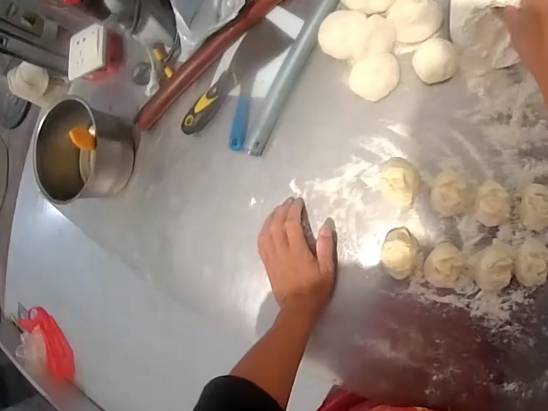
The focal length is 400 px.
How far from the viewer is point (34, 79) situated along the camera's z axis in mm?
752

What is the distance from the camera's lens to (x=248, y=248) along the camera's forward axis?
0.559 metres

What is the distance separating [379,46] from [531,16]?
194 mm

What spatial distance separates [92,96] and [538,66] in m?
0.680

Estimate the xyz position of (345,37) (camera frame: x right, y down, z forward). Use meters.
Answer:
(0.083, -0.210, 0.466)

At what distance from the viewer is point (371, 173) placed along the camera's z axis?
0.493 meters

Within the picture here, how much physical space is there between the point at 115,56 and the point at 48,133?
0.557ft

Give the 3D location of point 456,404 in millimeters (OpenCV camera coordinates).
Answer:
(237, 292, 473)

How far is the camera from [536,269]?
1.324 ft

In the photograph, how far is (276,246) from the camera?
0.503 m

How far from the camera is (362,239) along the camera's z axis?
1.661 ft

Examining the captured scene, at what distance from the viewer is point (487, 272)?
0.424m

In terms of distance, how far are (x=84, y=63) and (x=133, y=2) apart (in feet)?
0.559

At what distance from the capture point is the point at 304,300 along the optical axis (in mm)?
474

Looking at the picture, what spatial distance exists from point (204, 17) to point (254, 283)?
0.399m

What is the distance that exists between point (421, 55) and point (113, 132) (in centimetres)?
46.4

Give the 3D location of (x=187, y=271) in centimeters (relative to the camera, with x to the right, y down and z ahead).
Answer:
(-13.4, 9.9, 59.5)

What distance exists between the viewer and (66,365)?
1.731 m
